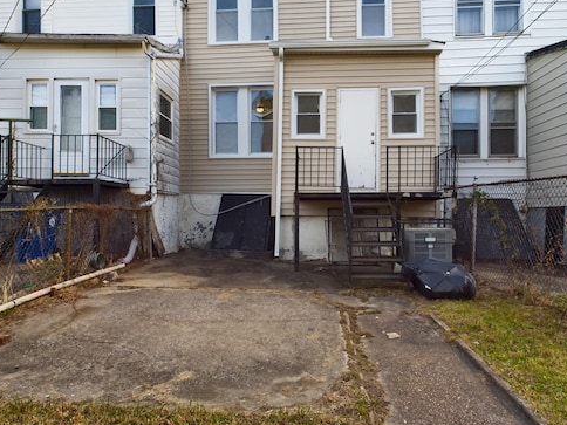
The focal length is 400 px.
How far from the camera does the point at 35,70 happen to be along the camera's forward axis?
8.81 meters

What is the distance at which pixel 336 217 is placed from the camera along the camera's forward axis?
8566 millimetres

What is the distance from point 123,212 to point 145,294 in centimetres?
288

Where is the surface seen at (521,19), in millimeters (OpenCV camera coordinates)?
(5951, -4825, 9887)

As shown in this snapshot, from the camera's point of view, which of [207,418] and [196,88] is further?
[196,88]

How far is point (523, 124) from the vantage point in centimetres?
982

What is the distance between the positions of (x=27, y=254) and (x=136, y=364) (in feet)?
10.8

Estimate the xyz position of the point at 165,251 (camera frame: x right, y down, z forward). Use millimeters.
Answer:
(-2816, 925, 9446)

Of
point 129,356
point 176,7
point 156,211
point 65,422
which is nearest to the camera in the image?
point 65,422

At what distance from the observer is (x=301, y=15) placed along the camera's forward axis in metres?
10.6

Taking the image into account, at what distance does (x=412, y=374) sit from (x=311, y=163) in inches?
230

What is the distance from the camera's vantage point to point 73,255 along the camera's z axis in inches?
244

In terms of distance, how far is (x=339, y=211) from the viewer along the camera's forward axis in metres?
8.62

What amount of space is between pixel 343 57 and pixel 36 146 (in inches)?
267

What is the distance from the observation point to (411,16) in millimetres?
10175

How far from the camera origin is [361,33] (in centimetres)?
1046

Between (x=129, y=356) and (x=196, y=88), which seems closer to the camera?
(x=129, y=356)

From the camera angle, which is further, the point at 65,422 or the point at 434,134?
the point at 434,134

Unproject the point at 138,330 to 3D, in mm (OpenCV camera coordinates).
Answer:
(-1508, 1233, 4118)

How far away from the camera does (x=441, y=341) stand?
12.9 ft

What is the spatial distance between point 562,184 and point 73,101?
10.8 m

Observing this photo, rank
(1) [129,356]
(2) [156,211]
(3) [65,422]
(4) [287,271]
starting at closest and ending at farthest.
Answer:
(3) [65,422], (1) [129,356], (4) [287,271], (2) [156,211]

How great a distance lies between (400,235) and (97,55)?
7.54 m
